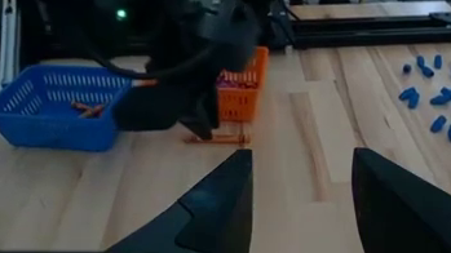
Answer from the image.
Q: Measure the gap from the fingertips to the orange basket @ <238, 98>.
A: approximately 41.1 centimeters
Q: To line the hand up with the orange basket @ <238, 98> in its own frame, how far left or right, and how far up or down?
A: 3.8 centimeters left, 13.2 centimeters down
